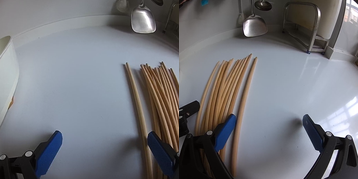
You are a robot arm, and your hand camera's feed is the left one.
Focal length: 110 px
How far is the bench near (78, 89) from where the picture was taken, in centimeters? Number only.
15.7

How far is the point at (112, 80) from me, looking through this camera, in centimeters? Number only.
16.4

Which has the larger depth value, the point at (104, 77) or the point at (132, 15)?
point at (132, 15)

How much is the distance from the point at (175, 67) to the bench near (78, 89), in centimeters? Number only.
21.7

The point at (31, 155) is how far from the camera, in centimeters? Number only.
6.3

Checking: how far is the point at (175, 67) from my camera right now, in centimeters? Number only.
18.1

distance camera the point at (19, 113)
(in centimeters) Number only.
14.1

